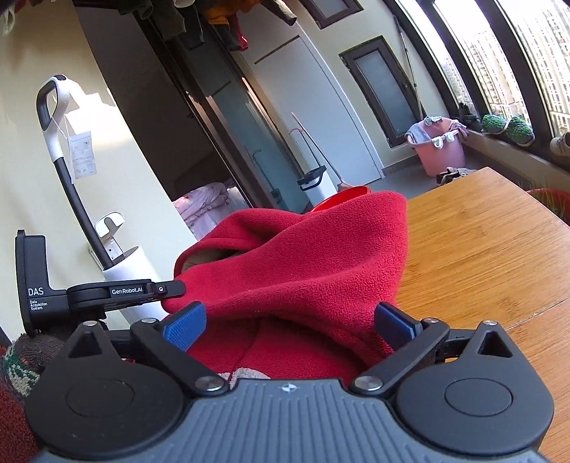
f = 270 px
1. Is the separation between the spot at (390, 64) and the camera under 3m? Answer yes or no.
Yes
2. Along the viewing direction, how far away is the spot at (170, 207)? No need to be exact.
Around 1.0m
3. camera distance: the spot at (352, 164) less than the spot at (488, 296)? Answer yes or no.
No
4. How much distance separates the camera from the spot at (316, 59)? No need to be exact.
Around 2.0m
